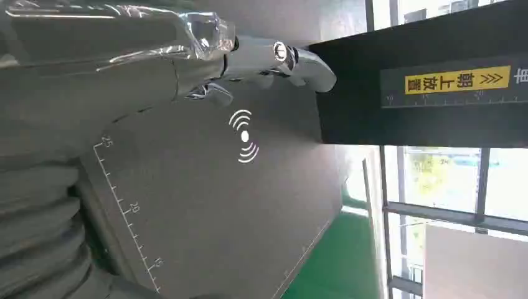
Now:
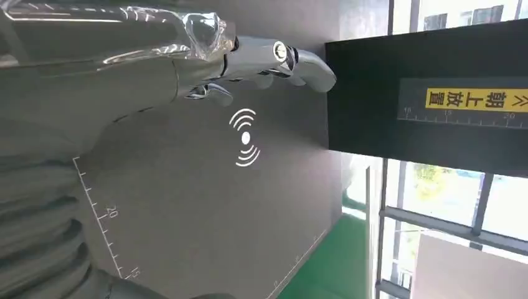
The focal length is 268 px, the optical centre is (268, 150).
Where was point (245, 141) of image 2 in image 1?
[245, 139]
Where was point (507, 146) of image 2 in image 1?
[481, 120]
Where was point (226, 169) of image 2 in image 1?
[228, 165]
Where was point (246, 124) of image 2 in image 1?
[244, 124]
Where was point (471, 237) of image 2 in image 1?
[475, 223]
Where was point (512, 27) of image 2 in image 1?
[470, 15]
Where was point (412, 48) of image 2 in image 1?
[387, 42]
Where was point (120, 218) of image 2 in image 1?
[142, 213]
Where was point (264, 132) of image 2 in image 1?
[261, 130]
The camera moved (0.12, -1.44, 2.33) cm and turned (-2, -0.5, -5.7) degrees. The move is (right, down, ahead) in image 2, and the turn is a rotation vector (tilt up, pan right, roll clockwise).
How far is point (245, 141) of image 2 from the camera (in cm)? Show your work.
Match in image 1: (245, 139)
Lens distortion: small
Corrected for the turn = (245, 139) rotated by (2, 0.5, 5.7) degrees = (249, 128)
Disparity in y = 128 - 141 = -13 px
Pixels from centre = 128 - 150 = -22 px
Depth = (focal length * move down - pixels from centre * move ahead) / disparity = (268 * (-1.44) - (-22) * 2.33) / (-13) = (-385.92 - (-51.26)) / (-13) = -334.66 / (-13) = 25.7 cm
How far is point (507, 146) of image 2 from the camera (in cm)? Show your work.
Match in image 1: (481, 120)
Lens distortion: small
Corrected for the turn = (481, 120) rotated by (2, 0.5, 5.7) degrees = (488, 132)
Disparity in x = 488 - 507 = -19 px
Pixels from centre = 488 - 268 = 220 px
Depth = (focal length * move right - pixels from centre * move ahead) / disparity = (268 * 0.12 - 220 * 2.33) / (-19) = (32.16 - 512.6) / (-19) = -480.44 / (-19) = 25.3 cm
